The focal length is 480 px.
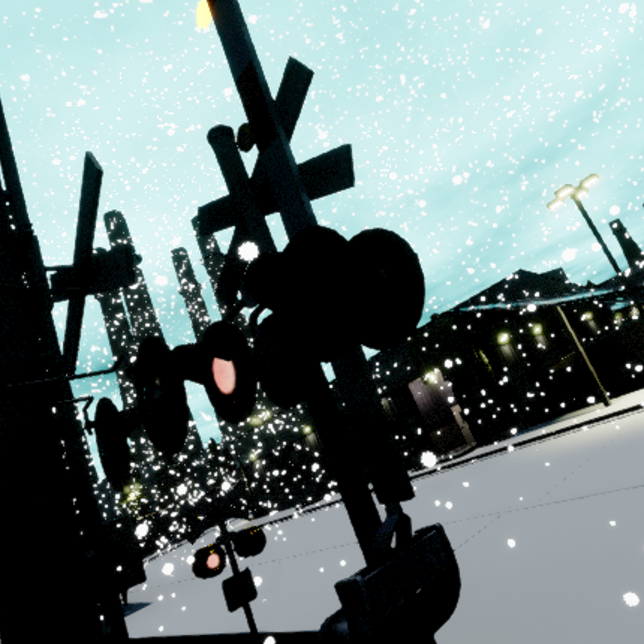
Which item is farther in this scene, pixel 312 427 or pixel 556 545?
pixel 312 427

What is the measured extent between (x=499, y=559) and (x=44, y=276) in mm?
8004

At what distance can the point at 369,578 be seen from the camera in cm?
254

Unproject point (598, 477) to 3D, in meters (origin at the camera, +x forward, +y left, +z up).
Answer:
(11.65, -6.89, -3.85)

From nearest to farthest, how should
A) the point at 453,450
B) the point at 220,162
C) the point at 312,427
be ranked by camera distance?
1. the point at 220,162
2. the point at 453,450
3. the point at 312,427

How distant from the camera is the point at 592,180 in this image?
844 inches

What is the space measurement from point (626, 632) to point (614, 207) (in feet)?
22.7

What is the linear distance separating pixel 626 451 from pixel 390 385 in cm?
1976

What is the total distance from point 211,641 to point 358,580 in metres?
10.8

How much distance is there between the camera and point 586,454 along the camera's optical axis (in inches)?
584

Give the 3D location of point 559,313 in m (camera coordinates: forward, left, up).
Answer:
(23.39, -11.87, 0.42)

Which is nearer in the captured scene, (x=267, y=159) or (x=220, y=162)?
(x=267, y=159)

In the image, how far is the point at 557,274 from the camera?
41.8 metres

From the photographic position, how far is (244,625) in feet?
34.8

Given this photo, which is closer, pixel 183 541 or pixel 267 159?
pixel 267 159

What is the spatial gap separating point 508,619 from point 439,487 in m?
15.6

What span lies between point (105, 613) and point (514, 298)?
114 feet

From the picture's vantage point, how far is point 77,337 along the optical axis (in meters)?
3.71

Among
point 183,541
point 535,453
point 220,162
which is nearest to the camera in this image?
point 220,162

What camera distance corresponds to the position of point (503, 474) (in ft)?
57.3

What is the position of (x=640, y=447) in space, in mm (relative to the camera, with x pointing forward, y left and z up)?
(12902, -8824, -3454)

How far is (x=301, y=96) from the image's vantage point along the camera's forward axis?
3.12 metres

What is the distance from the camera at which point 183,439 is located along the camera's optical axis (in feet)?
8.85
